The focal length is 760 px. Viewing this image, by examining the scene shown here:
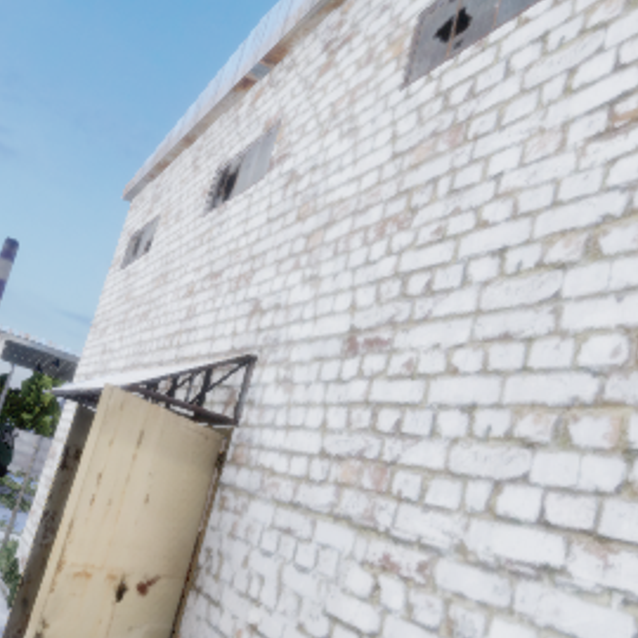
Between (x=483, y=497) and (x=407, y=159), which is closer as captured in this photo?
(x=483, y=497)

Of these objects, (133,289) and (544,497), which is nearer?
(544,497)

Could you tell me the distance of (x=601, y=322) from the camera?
210 inches

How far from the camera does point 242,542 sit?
27.9 ft

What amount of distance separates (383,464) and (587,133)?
3.04 m

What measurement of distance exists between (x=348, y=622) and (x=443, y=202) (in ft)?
12.4

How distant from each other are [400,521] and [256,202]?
6.77 m

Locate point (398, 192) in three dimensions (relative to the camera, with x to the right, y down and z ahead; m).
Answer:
(0.74, -1.34, 8.15)

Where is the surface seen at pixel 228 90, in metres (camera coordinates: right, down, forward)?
(-1.87, -4.55, 14.76)

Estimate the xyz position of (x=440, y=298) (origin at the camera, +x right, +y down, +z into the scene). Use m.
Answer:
(0.97, -0.20, 6.89)

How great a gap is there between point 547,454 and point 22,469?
61.5 metres

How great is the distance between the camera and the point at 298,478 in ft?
26.0

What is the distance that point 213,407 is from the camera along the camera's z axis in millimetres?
10566

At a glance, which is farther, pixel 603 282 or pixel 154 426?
pixel 154 426

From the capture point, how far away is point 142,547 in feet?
27.6

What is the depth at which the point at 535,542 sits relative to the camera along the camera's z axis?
5.19 m

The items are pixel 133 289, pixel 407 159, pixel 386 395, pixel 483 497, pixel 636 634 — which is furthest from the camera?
pixel 133 289

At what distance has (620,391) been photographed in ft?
16.5

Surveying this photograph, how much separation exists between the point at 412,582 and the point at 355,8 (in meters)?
8.16

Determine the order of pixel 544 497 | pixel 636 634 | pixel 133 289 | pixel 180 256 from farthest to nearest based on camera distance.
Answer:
pixel 133 289 > pixel 180 256 > pixel 544 497 > pixel 636 634

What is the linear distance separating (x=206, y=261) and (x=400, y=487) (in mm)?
7579

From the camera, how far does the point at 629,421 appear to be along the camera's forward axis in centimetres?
492

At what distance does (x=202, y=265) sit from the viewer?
1335cm
